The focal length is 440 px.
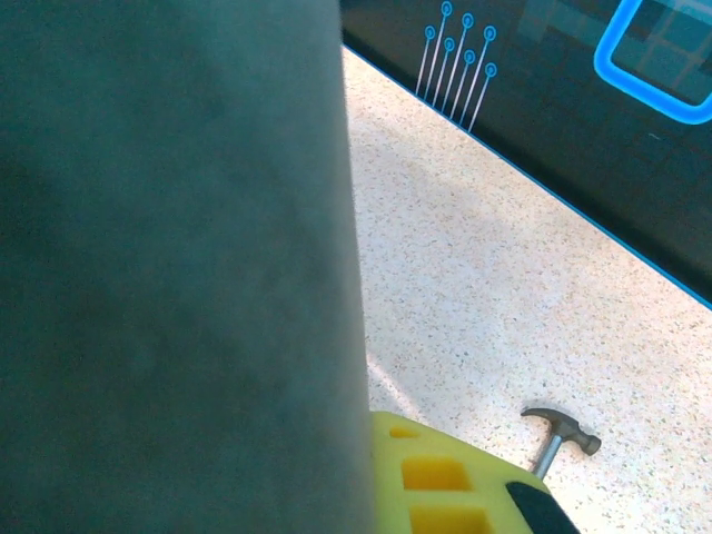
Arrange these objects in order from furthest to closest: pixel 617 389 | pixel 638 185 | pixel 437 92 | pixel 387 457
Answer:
1. pixel 437 92
2. pixel 638 185
3. pixel 617 389
4. pixel 387 457

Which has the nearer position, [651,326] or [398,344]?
[398,344]

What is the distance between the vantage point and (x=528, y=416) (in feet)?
1.298

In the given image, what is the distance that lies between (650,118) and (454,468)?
509 millimetres

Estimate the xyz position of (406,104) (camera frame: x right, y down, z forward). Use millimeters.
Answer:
(73, -249, 647)

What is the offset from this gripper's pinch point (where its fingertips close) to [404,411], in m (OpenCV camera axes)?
(0.041, 0.091, 0.298)

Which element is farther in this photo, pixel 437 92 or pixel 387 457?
pixel 437 92

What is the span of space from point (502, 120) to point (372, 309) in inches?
13.11

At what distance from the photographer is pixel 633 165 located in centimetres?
48.2

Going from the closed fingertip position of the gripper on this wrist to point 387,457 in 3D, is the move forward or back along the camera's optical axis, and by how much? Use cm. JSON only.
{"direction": "back", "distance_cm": 2.3}

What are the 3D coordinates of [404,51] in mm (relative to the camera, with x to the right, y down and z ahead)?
(71, -332, 654)

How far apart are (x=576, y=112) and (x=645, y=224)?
15.4 cm

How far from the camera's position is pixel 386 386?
15.89 inches

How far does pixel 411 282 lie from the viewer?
1.540 ft

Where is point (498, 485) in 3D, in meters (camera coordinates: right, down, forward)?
(0.020, 0.030, 0.061)

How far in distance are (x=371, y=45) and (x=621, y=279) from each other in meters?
0.513

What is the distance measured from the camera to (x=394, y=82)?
673mm

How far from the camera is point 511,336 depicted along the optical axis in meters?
0.441

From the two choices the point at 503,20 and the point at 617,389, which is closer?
the point at 617,389

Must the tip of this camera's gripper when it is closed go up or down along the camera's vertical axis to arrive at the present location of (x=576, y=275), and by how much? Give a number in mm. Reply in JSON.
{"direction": "up", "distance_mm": 30}

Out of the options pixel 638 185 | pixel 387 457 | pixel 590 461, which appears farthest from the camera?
pixel 638 185

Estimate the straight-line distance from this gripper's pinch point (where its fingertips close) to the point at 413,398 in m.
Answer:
0.320

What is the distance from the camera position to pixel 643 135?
458mm

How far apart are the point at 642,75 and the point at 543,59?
0.110m

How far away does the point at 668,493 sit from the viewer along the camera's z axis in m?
0.366

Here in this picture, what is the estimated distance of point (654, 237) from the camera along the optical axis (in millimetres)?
507

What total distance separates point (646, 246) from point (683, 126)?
0.148m
